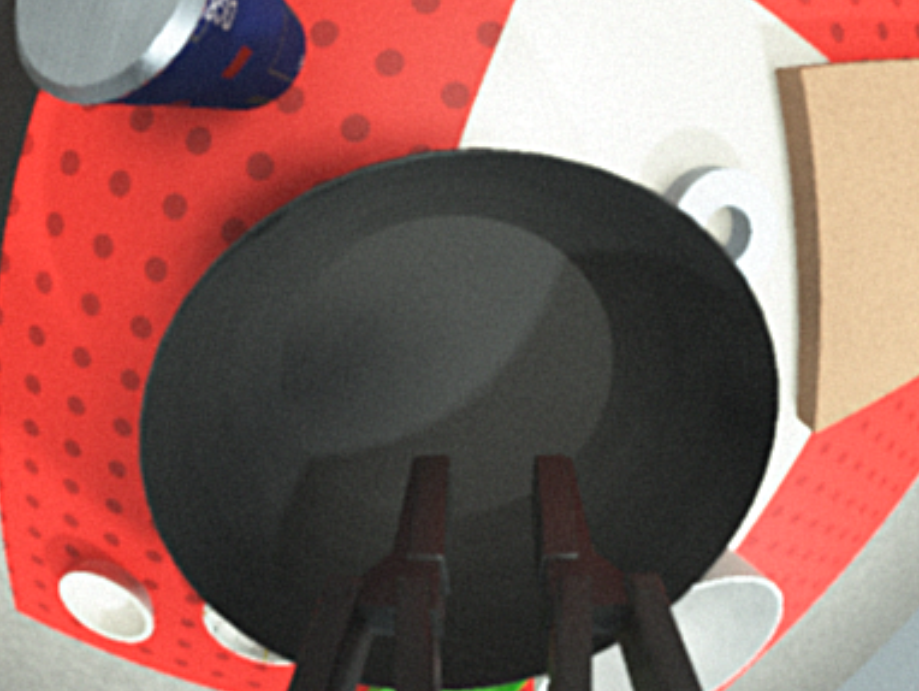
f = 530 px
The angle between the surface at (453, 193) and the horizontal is 55°.
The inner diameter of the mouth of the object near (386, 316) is 24.1 cm.
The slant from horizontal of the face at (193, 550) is 88°.
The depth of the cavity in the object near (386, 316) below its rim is 10.0 cm.
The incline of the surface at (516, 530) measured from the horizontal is 54°.
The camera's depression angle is 66°.
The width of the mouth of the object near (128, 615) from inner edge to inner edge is 6.7 cm.
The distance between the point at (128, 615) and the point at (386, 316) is 31.6 cm.
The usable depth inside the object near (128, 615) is 1.8 cm.
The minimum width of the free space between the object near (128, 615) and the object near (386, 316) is 15.0 cm.
